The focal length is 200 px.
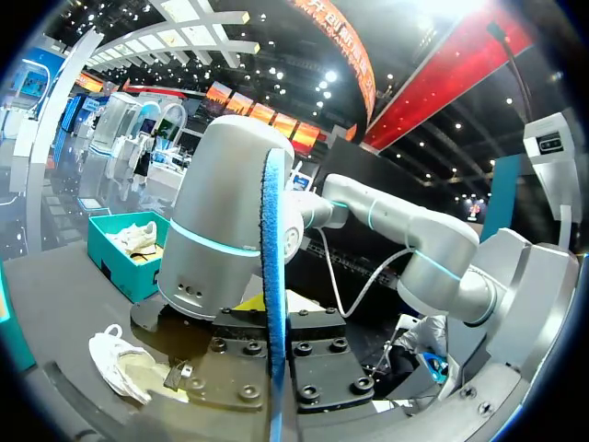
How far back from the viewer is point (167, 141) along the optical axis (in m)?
4.264

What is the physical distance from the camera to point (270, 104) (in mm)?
5734

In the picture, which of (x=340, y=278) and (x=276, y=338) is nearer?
(x=276, y=338)

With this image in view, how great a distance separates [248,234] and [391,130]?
17.255ft

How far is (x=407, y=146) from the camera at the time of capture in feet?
15.382

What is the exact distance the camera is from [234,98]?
554.6cm

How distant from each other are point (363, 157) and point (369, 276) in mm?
1534

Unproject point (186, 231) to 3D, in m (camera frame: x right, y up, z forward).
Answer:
(-0.085, -0.009, 0.147)

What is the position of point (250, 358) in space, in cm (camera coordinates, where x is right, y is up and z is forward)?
(-1.5, -5.4, 6.2)

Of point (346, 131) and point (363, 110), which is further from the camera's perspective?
point (346, 131)

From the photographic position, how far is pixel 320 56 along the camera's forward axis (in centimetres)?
329.9

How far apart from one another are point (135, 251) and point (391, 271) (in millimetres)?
2792

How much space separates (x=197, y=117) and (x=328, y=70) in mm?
4486

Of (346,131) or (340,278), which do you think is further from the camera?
(346,131)

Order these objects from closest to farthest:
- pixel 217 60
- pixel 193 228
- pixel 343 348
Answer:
pixel 343 348 < pixel 193 228 < pixel 217 60

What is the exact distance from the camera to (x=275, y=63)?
13.302 ft

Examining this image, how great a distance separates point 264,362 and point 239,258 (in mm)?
105

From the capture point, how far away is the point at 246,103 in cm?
562.9

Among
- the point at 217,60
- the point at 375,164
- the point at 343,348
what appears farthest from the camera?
the point at 217,60

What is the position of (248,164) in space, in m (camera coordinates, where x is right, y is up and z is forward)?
(-0.032, 0.044, 0.148)

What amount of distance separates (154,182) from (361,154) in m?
4.492

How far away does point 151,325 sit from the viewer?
0.537ft

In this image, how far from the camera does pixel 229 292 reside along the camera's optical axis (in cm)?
16.3
